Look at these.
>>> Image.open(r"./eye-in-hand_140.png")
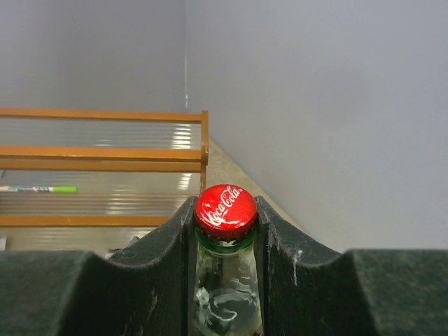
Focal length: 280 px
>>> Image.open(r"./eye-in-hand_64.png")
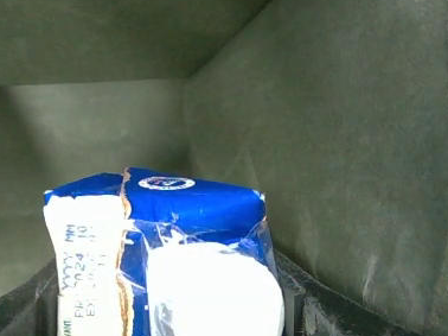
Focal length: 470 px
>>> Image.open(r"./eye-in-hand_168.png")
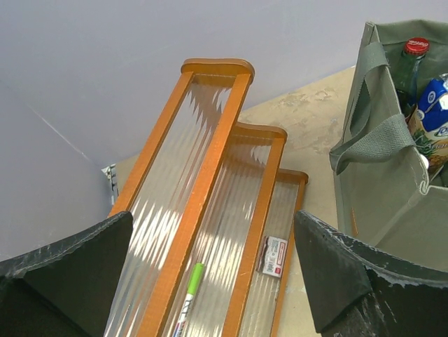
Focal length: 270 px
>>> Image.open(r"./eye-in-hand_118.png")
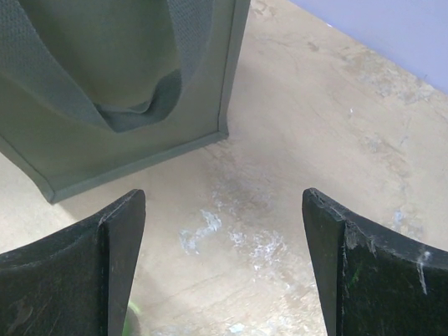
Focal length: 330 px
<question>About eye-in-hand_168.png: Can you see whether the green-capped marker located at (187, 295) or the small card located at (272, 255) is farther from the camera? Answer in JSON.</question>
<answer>{"estimate": "small card"}</answer>
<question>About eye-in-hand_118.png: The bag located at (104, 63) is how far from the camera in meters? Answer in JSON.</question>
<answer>{"estimate_m": 0.249}</answer>
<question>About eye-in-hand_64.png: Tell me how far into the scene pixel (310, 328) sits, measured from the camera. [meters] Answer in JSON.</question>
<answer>{"estimate_m": 0.090}</answer>
